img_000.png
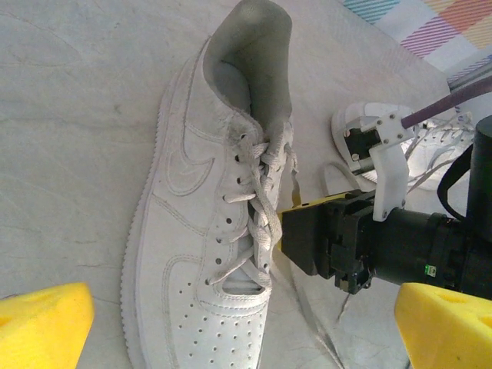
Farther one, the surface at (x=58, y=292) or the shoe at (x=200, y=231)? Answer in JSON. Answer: {"value": "shoe at (x=200, y=231)"}
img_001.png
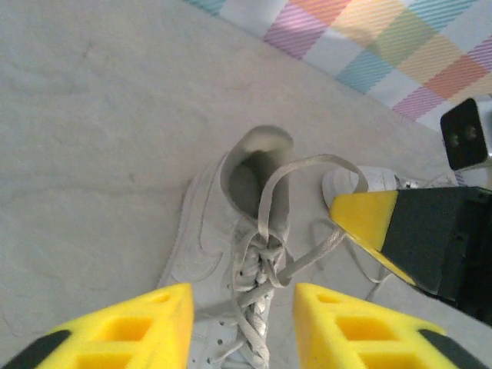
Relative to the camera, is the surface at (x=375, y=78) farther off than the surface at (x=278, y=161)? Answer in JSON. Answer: {"value": true}
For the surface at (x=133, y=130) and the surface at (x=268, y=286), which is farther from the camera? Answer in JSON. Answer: {"value": "surface at (x=133, y=130)"}
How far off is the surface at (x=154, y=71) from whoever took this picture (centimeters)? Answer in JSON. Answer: {"value_cm": 38}
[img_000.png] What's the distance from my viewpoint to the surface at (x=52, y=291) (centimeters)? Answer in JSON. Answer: {"value_cm": 8}
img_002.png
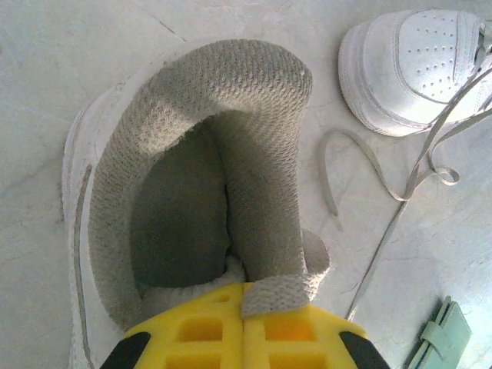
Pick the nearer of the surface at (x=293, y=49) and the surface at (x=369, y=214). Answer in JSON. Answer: {"value": "surface at (x=293, y=49)"}
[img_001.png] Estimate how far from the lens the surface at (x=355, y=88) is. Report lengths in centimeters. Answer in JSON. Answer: {"value_cm": 64}
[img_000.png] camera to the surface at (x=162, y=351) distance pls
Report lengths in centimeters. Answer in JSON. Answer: {"value_cm": 18}
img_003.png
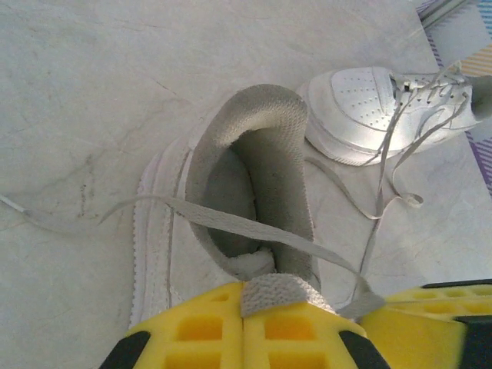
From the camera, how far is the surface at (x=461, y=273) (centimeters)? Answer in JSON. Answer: {"value_cm": 41}
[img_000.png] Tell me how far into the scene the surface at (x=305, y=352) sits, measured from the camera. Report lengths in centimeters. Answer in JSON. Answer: {"value_cm": 28}
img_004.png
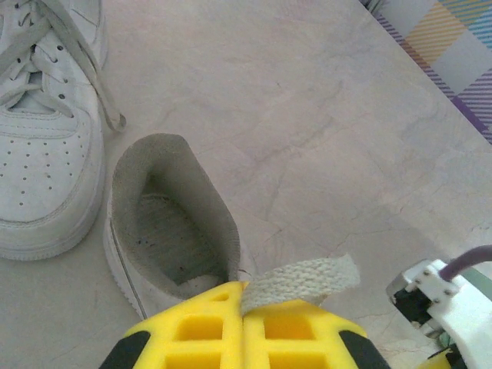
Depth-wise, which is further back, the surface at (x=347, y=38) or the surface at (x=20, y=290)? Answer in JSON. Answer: {"value": "surface at (x=347, y=38)"}
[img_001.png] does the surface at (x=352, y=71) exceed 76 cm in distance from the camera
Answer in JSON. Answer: {"value": false}
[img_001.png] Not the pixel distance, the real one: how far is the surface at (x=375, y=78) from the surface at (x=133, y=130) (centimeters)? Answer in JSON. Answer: {"value_cm": 51}
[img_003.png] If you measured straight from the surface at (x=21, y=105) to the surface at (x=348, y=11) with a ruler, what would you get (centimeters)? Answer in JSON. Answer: {"value_cm": 46}
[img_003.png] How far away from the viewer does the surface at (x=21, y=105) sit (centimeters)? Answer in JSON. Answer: {"value_cm": 19}
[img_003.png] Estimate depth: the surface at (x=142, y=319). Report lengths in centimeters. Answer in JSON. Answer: {"value_cm": 19}
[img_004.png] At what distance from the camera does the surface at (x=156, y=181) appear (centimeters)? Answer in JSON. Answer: {"value_cm": 20}
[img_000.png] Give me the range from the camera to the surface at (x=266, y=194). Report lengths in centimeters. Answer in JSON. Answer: {"value_cm": 19}
